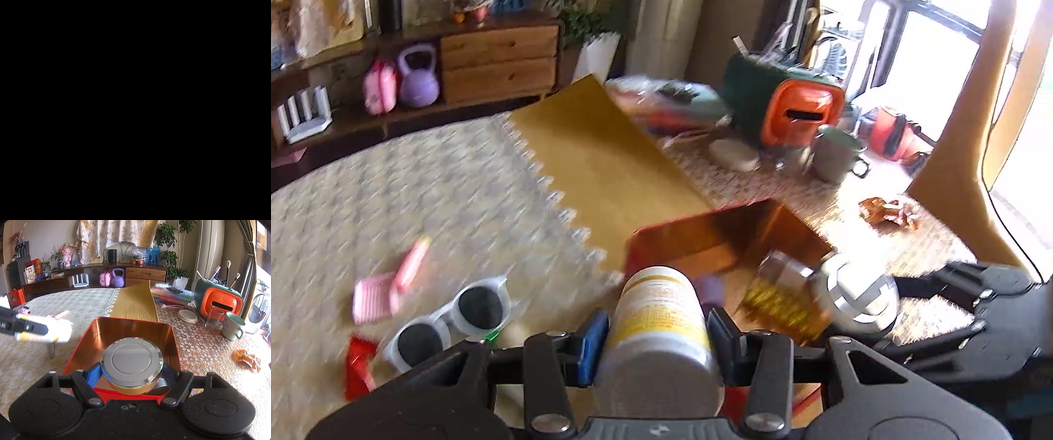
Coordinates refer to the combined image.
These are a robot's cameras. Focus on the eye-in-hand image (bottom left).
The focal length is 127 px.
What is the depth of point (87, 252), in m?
1.464
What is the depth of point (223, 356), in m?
0.292
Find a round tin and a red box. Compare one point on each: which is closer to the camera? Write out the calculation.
Round tin: pixel (132, 360), depth ≈ 12.8 cm
Red box: pixel (134, 328), depth ≈ 30.3 cm
Depths: 12.8 < 30.3
Answer: round tin
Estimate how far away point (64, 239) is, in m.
1.359
